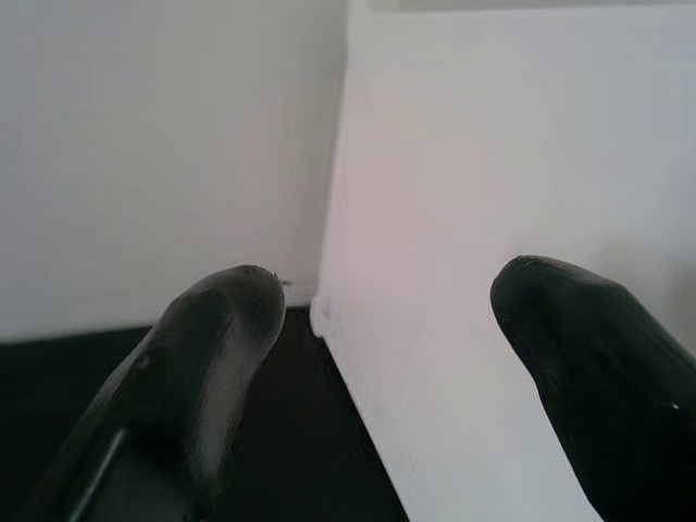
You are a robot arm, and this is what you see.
How far back from the lens is the spot at column 610, row 410? No need to be exact. Tell me briefly.
0.07 m, roughly.

How far back from the lens is the spot at column 195, row 328? No need to be exact. Tell me briefly.
0.07 m, roughly.

How far back from the lens is the spot at column 601, row 381? No need to be exact. Tell me briefly.
0.07 m, roughly.

How far back from the lens is the spot at column 227, row 422? No need to be exact. Tell me briefly.
0.07 m, roughly.

